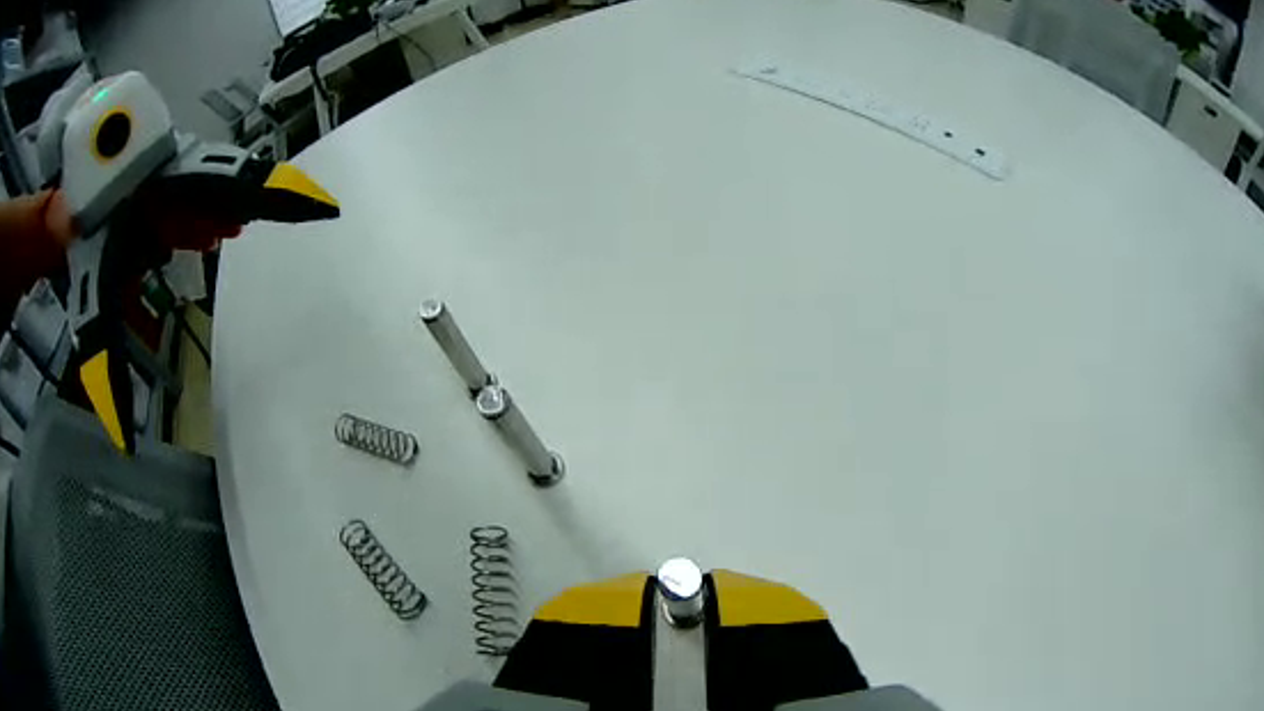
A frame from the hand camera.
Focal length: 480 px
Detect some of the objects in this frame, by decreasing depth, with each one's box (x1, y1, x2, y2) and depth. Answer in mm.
1. white plastic strip: [732, 62, 1009, 181], 363 mm
2. metal coil spring: [335, 413, 420, 466], 204 mm
3. metal coil spring: [470, 525, 518, 656], 169 mm
4. metal coil spring: [340, 518, 429, 622], 161 mm

